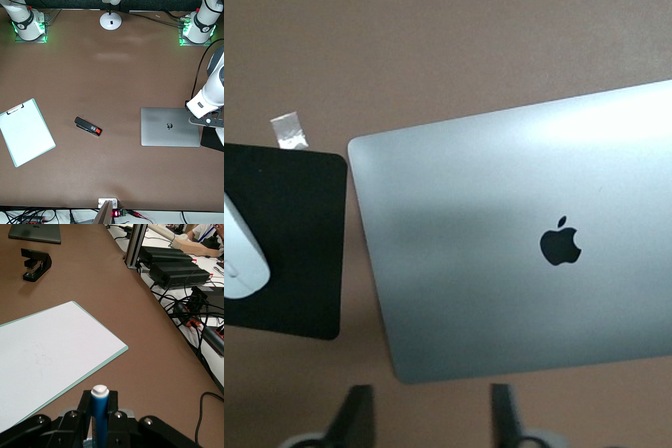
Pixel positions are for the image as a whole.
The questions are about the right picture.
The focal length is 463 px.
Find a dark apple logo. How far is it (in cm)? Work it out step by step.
Pixel: (560, 242)
Endpoints: (549, 230), (577, 260)
Span in the image = √((577 - 549)² + (260 - 230)²) = 41 px
Physical span ≈ 3.2 cm
Distance = focal length · physical span / span in the image = 463 · 3.2 / 41 = 36.1 cm
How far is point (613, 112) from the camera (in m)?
0.34
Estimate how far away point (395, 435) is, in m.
0.42
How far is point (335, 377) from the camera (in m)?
0.41
